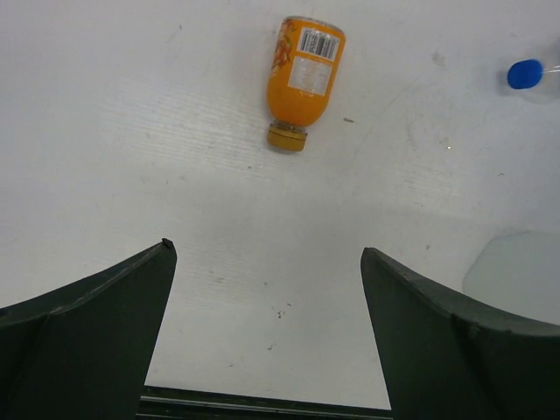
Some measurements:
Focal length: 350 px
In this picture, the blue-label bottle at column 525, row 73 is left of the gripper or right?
right
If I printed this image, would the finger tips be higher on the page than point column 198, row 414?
yes
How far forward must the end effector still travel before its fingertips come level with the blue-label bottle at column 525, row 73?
approx. 27.7 centimeters
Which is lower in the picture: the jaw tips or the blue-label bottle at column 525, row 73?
the jaw tips
